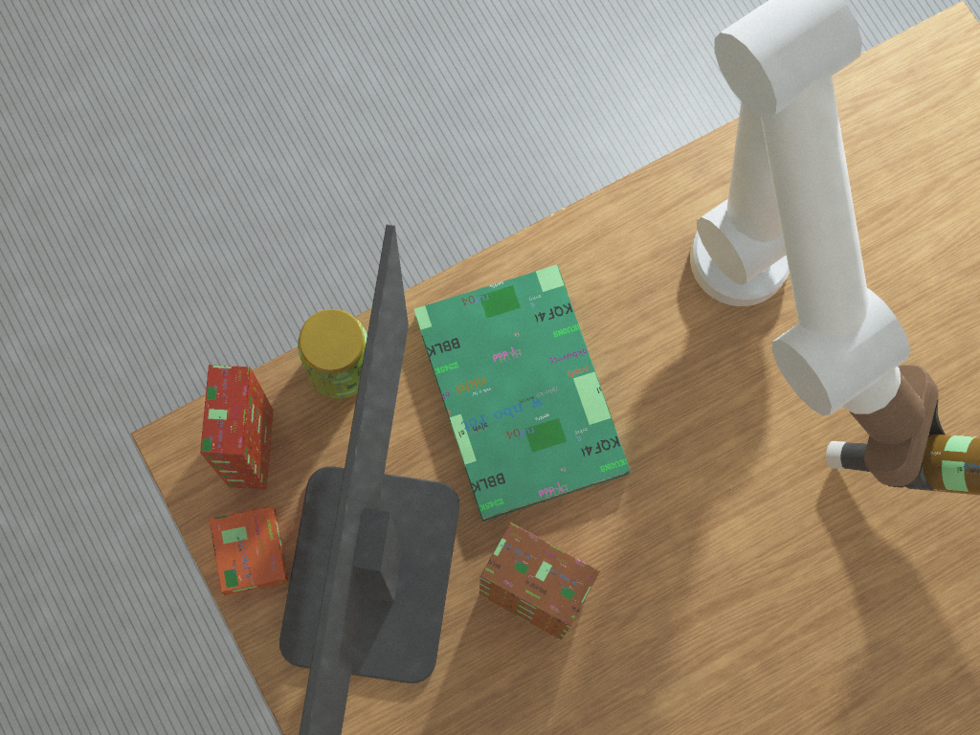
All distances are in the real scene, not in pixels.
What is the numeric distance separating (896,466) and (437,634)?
0.513 meters

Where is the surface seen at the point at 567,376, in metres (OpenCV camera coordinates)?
(0.087, 0.010, 1.765)

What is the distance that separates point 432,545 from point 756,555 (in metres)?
0.356

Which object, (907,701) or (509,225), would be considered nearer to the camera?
(907,701)

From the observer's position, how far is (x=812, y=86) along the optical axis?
1374 mm

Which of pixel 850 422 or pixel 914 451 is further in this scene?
pixel 850 422

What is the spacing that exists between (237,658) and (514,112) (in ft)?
3.264

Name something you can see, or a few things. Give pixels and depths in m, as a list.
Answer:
- monitor (368,542): 1.458 m

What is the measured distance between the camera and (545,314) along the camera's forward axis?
5.849 feet

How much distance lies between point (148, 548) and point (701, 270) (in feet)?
3.581

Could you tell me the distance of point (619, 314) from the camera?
1.807 m

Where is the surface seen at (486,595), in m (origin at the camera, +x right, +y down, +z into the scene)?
(-0.004, 0.244, 1.697)

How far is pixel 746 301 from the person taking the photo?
1791 mm

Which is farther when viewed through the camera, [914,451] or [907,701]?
[907,701]

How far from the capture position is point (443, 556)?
172.6 centimetres

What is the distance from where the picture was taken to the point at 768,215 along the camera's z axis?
5.314ft

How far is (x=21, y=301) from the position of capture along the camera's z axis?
255.5 centimetres

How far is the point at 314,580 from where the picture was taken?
1718 millimetres
